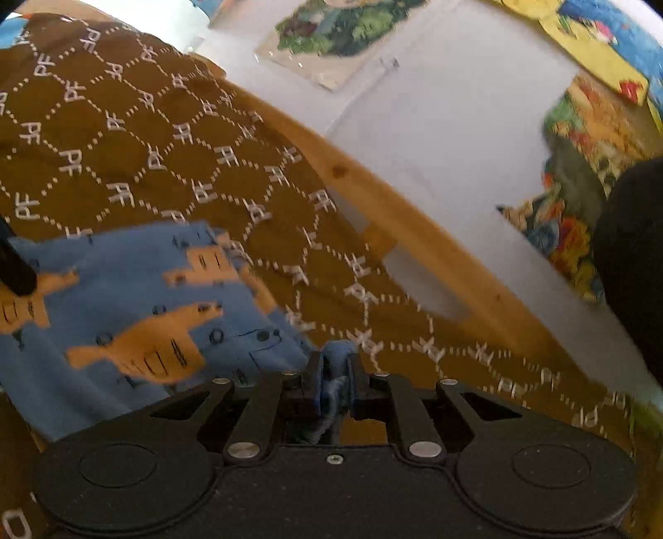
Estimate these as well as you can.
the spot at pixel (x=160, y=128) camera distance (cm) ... 30.7
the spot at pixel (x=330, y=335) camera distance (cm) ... 27.6
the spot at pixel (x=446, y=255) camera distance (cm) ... 39.4
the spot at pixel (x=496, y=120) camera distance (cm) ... 40.9
